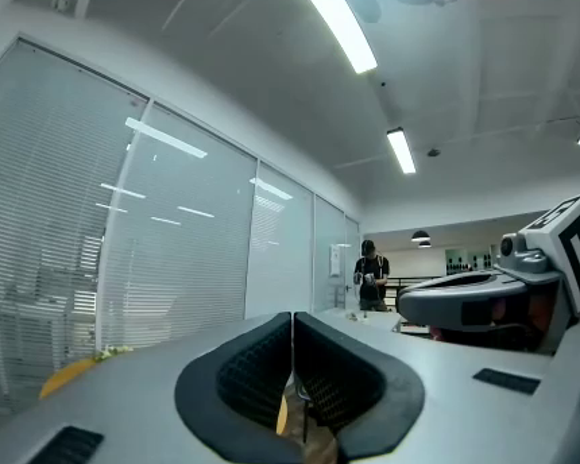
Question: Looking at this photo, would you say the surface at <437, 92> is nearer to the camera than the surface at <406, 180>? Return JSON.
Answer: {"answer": true}

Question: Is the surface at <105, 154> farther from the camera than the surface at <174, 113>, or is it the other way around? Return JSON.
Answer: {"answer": "surface at <174, 113>"}

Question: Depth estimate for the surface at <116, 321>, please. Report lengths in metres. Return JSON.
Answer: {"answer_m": 0.95}

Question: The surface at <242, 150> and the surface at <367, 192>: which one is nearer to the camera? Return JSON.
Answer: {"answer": "surface at <242, 150>"}

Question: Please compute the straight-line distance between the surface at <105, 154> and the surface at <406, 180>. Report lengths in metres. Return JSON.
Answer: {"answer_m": 5.21}

